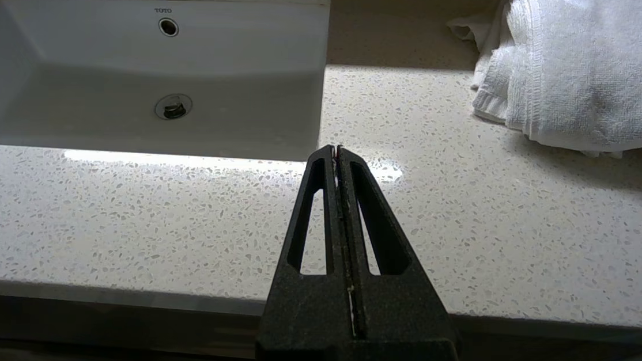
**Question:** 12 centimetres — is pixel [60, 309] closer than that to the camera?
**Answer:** no

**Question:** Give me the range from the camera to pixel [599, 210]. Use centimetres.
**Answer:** It's about 24.3 centimetres away.

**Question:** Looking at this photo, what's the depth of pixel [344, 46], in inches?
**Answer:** 14.6 inches or so.

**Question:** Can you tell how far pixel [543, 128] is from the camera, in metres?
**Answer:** Approximately 0.249 metres.

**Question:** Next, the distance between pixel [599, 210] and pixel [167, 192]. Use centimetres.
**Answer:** Roughly 28.2 centimetres in a straight line.

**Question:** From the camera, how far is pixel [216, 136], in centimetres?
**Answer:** Depth: 49.4 centimetres.

